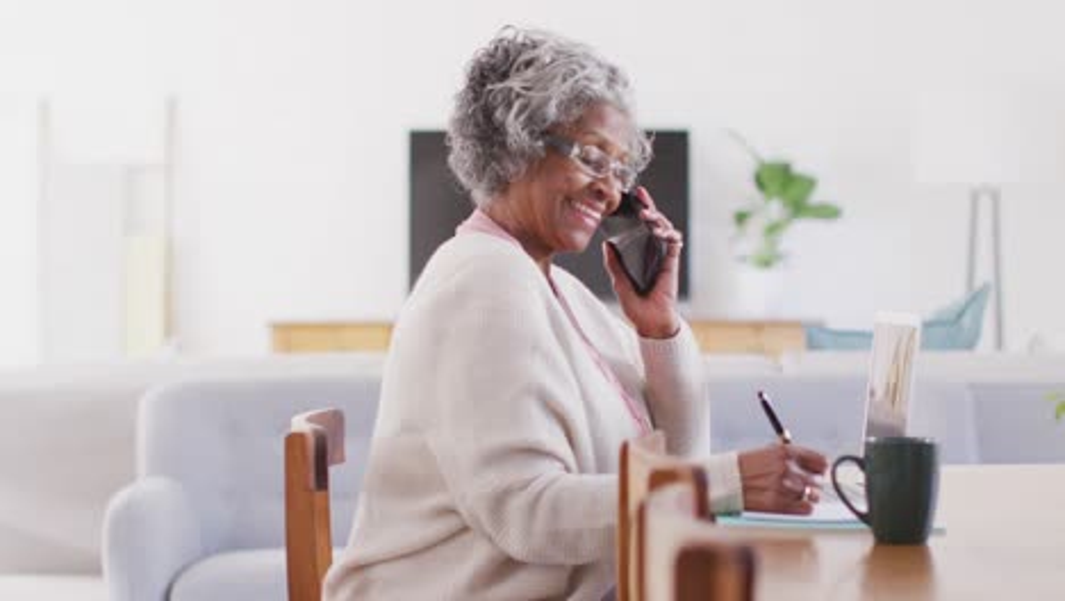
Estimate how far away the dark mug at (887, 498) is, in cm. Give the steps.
Opposite edges: (884, 436), (884, 543)
Actual size ~ 10.0 cm
Size in the image = 543 - 436 = 107 px
Focal length ~ 2660 px
Depth = focal length * actual size / size in the image = 2660 * 10.0 / 107 = 248.6 cm
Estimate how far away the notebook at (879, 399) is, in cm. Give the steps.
Opposite edges: (902, 312), (863, 509)
Actual size ~ 21.3 cm
Size in the image = sqrt((902 - 863)**2 + (509 - 312)**2) = 201 px
Depth = focal length * actual size / size in the image = 2660 * 21.3 / 201 = 281.9 cm
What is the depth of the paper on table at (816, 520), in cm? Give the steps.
Opposite edges: (716, 520), (860, 521)
Actual size ~ 14.0 cm
Size in the image = sqrt((860 - 716)**2 + (521 - 520)**2) = 144 px
Depth = focal length * actual size / size in the image = 2660 * 14.0 / 144 = 258.6 cm
